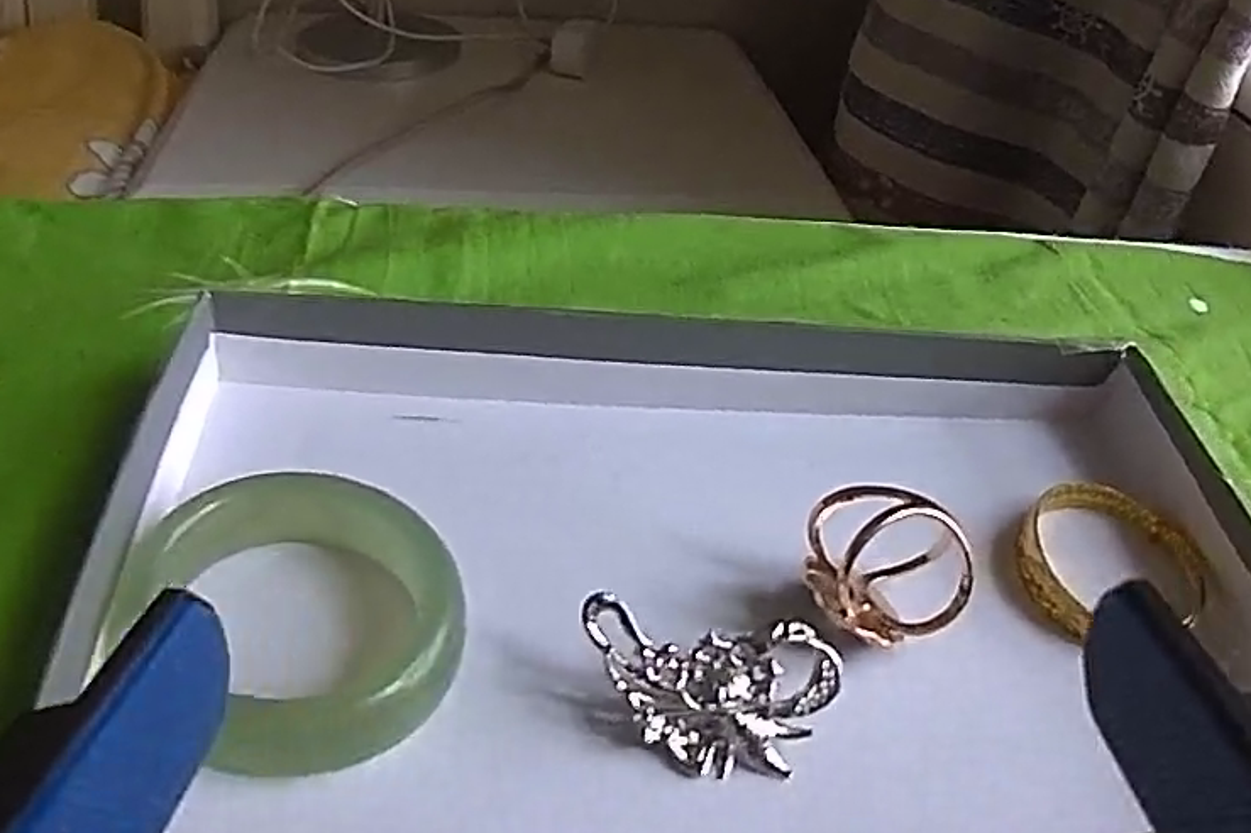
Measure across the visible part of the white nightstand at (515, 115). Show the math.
True size ≈ 51.4 cm
Endpoints: (179, 105), (790, 124)
Apparent size = sqrt((790 - 179)^2 + (124 - 105)^2) = 611 px
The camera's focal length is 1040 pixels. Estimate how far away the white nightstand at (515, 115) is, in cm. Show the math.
Distance = focal length * true size / apparent size = 1040 * 51.4 / 611 = 87.5 cm
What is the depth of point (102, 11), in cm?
91.1
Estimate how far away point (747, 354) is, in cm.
30.5
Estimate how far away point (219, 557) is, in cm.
22.8
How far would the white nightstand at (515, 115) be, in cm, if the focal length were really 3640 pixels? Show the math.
Distance = focal length * true size / apparent size = 3640 * 51.4 / 611 = 306.2 cm
